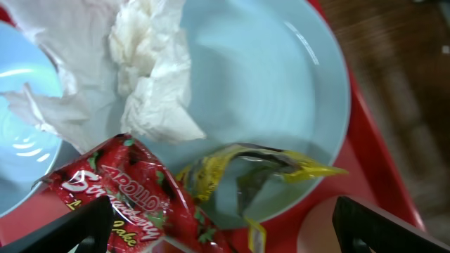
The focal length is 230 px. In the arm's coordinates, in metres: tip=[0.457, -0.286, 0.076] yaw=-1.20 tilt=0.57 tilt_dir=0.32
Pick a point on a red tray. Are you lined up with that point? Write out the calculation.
Red tray: at (373, 183)
Going straight down, the gripper lands at: (220, 184)
Offset right in the image ≈ 0.120 m
Offset up in the image ≈ 0.000 m
Image right, in the arm's axes = (cos(yaw), sin(yaw)) = (cos(-1.20), sin(-1.20)) = (0.362, -0.932)
Image up, in the arm's axes = (-sin(yaw), cos(yaw)) = (0.932, 0.362)
Move = offset right × image right + offset up × image up = 0.120 × (0.362, -0.932) + 0.000 × (0.932, 0.362) = (0.043, -0.112) m
New position = tip + move = (0.457, -0.286) + (0.043, -0.112) = (0.500, -0.398) m
Distance to move = √(0.043² + (-0.112)²) = 0.120 m
Lined up (within 0.02 m)? 0.120 ≥ 0.02, so no
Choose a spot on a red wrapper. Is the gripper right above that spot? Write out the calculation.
Red wrapper: at (119, 171)
Going straight down, the gripper lands at: (220, 184)
Offset right in the image ≈ -0.050 m
Offset up in the image ≈ 0.013 m
Image right, in the arm's axes = (cos(yaw), sin(yaw)) = (cos(-1.20), sin(-1.20)) = (0.362, -0.932)
Image up, in the arm's axes = (-sin(yaw), cos(yaw)) = (0.932, 0.362)
Move = offset right × image right + offset up × image up = -0.050 × (0.362, -0.932) + 0.013 × (0.932, 0.362) = (-0.006, 0.051) m
New position = tip + move = (0.457, -0.286) + (-0.006, 0.051) = (0.451, -0.235) m
Distance to move = √((-0.006)² + 0.051²) = 0.051 m
Lined up (within 0.02 m)? 0.051 ≥ 0.02, so no
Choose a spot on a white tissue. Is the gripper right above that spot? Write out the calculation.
White tissue: at (148, 37)
Going straight down, the gripper lands at: (220, 184)
Offset right in the image ≈ -0.047 m
Offset up in the image ≈ 0.094 m
Image right, in the arm's axes = (cos(yaw), sin(yaw)) = (cos(-1.20), sin(-1.20)) = (0.362, -0.932)
Image up, in the arm's axes = (-sin(yaw), cos(yaw)) = (0.932, 0.362)
Move = offset right × image right + offset up × image up = -0.047 × (0.362, -0.932) + 0.094 × (0.932, 0.362) = (0.071, 0.078) m
New position = tip + move = (0.457, -0.286) + (0.071, 0.078) = (0.528, -0.208) m
Distance to move = √(0.071² + 0.078²) = 0.105 m
Lined up (within 0.02 m)? 0.105 ≥ 0.02, so no
